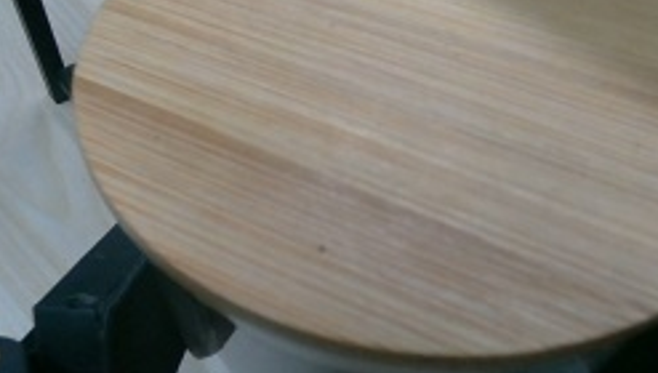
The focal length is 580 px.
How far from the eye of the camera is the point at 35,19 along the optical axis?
25.4 cm

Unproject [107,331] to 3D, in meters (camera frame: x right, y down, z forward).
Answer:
(-0.025, 0.016, 0.064)

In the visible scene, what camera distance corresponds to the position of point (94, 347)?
2.50 inches

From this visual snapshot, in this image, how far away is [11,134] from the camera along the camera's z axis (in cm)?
27.7

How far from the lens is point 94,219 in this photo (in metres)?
0.252

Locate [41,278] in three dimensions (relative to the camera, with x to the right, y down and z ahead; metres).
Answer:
(-0.117, 0.037, 0.232)

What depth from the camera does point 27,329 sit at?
217 millimetres

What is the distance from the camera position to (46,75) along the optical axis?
27.7 cm

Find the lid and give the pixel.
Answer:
[422,115]

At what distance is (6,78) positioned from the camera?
0.300 meters

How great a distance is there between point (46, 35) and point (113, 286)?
0.769 feet

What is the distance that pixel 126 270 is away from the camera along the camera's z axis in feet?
0.234
